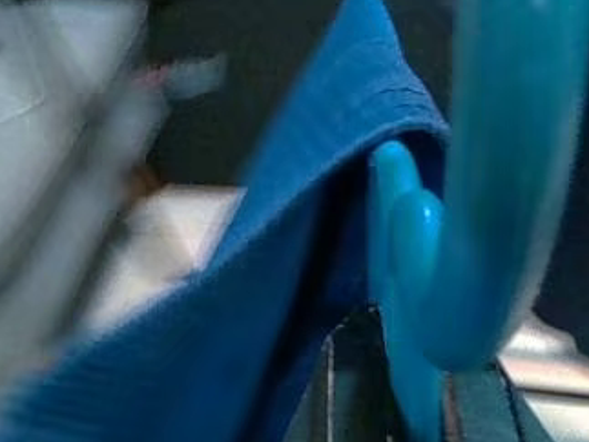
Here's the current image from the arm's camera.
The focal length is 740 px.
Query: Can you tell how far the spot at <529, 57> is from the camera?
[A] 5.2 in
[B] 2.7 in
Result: [B] 2.7 in
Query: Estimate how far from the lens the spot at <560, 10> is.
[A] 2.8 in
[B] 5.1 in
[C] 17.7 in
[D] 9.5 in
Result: [A] 2.8 in
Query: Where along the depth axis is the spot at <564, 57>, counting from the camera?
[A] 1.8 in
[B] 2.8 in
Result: [B] 2.8 in
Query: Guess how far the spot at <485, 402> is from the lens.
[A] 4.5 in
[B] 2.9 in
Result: [B] 2.9 in
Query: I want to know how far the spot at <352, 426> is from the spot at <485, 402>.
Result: 0.5 in
